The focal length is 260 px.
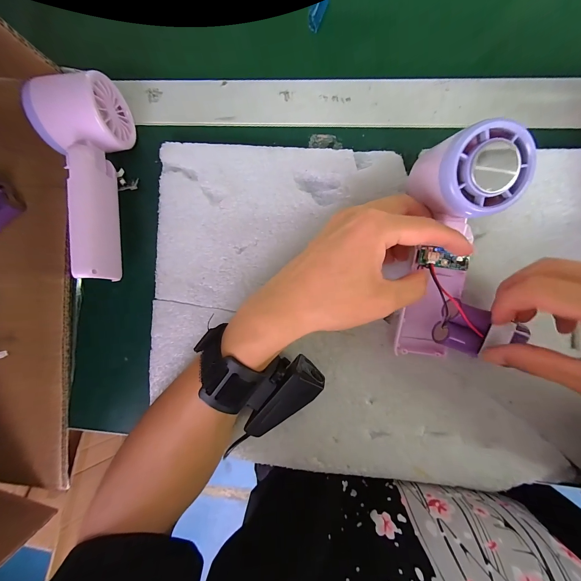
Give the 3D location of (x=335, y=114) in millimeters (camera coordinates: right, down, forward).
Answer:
(40, -158, 231)

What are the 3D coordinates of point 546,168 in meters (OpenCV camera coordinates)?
(0.207, -0.098, 0.208)

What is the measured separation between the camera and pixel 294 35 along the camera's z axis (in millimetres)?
499

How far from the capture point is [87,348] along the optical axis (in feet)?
0.845

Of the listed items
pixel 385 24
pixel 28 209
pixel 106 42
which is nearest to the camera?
pixel 28 209

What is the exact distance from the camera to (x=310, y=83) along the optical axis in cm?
23.2

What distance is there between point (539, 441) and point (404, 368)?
12.1 cm

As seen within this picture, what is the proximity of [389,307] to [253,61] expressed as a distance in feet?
1.966

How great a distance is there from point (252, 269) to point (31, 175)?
0.247 meters

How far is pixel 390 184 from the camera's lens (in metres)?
0.216

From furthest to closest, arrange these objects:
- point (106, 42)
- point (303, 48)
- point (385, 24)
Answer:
point (303, 48) → point (385, 24) → point (106, 42)

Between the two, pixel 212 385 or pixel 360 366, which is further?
pixel 360 366

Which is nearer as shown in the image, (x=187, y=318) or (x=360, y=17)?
(x=187, y=318)

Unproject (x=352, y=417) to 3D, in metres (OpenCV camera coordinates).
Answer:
(0.054, 0.111, 0.225)

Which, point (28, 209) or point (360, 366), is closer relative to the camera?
point (360, 366)

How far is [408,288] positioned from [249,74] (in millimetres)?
585

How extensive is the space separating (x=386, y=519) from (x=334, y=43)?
0.731m

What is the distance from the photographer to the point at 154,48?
1.375 ft

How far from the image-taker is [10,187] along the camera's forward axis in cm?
24.8

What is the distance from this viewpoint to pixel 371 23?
47.8 cm

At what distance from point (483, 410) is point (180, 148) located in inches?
13.54

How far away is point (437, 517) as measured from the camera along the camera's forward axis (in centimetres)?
19.3

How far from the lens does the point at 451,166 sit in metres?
0.159
